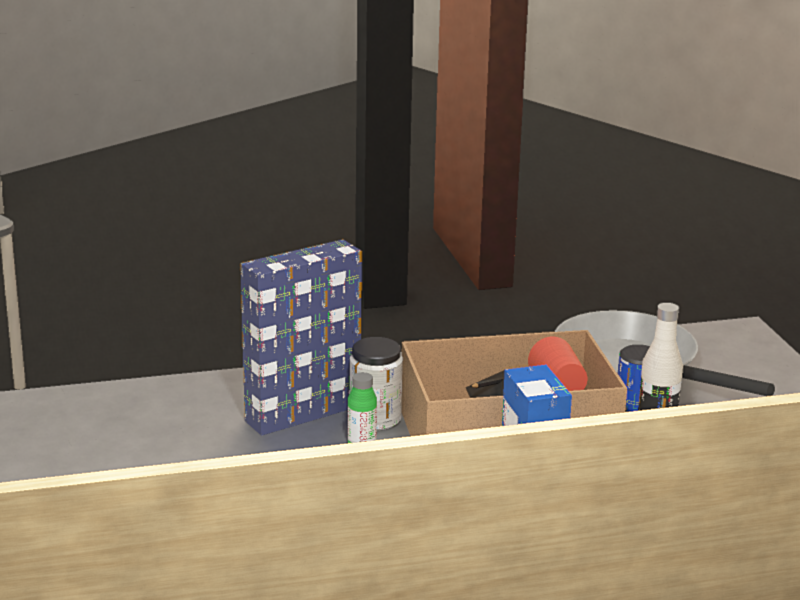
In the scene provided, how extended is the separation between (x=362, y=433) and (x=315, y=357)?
0.146 metres

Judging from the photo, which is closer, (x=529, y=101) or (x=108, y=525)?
(x=108, y=525)

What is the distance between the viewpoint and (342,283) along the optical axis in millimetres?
2360

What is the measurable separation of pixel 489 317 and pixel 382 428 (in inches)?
83.79

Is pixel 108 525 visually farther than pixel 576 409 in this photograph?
No

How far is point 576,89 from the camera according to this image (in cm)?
622.6

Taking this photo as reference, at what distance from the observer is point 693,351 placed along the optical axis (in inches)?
101.74

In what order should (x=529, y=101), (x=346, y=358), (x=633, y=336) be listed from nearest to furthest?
1. (x=346, y=358)
2. (x=633, y=336)
3. (x=529, y=101)

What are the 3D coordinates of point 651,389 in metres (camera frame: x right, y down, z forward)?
(0.374, 0.133, 2.313)

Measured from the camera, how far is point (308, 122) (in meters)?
6.097

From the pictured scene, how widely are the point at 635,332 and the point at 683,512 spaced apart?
89.8cm

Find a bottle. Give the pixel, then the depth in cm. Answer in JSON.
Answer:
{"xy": [362, 410], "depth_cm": 230.6}

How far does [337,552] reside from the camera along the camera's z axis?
172.6 centimetres

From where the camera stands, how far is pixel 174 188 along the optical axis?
5406 millimetres

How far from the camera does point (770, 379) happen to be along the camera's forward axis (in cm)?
258.2

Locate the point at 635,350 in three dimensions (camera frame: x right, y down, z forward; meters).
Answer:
(0.363, 0.078, 2.396)

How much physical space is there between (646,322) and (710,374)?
241mm

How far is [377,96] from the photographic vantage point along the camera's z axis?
4.271m
